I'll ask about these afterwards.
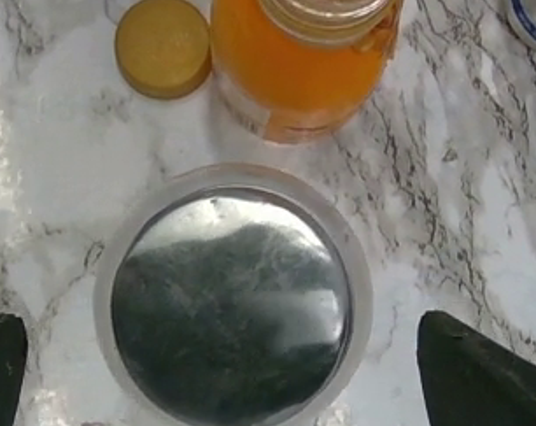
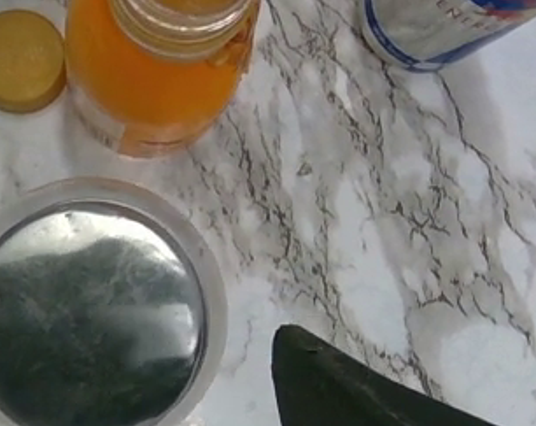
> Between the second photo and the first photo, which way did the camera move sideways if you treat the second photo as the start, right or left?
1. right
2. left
2
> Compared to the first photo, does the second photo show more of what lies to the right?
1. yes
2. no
1
